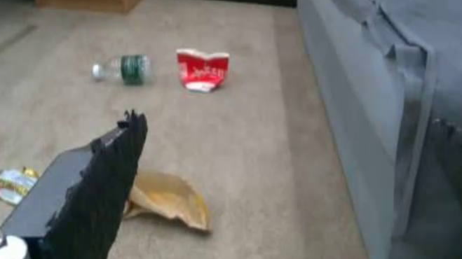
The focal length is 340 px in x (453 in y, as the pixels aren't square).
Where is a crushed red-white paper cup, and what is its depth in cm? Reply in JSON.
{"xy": [202, 71], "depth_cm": 105.9}
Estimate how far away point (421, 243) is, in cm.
47.4
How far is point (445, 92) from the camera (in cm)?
39.7
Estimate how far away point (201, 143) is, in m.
0.848
